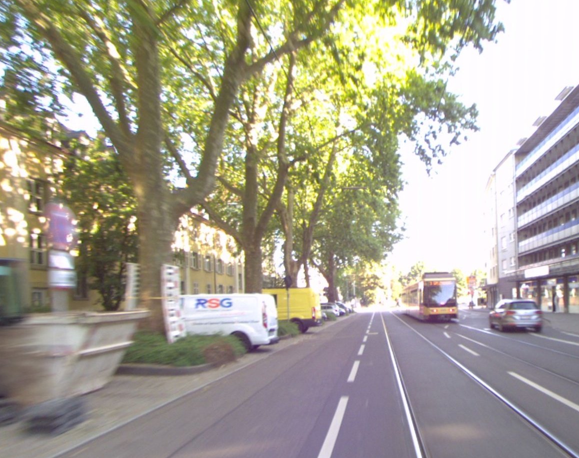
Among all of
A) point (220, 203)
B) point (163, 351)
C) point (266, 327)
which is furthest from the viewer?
point (220, 203)

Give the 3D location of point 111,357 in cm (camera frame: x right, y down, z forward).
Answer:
(-318, 243, 892)

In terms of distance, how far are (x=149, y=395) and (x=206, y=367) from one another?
89.6 inches

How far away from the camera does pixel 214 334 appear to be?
1500 cm

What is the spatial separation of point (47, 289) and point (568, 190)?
37483mm

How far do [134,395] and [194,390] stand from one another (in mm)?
1073

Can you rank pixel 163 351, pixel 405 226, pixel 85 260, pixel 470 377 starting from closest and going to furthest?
pixel 470 377 → pixel 163 351 → pixel 85 260 → pixel 405 226

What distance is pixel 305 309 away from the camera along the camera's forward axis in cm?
2410

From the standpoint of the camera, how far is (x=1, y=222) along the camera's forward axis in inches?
973

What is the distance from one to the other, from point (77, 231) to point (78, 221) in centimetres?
267

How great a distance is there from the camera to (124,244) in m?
28.8

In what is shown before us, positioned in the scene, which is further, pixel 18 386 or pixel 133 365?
pixel 133 365

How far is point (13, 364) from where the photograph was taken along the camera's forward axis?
6948 millimetres

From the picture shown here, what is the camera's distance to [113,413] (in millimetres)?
7611

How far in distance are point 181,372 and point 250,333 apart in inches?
163

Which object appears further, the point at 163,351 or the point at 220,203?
the point at 220,203

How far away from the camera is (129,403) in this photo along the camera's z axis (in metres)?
8.25

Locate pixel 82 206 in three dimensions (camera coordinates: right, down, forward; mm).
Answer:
(-11856, -964, 30824)

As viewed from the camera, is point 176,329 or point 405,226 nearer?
point 176,329

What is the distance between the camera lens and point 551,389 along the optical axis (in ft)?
22.1

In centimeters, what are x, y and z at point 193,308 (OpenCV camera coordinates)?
(-295, 266, 1538)

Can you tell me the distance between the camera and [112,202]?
86.9 feet

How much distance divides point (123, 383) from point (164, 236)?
4.09 meters
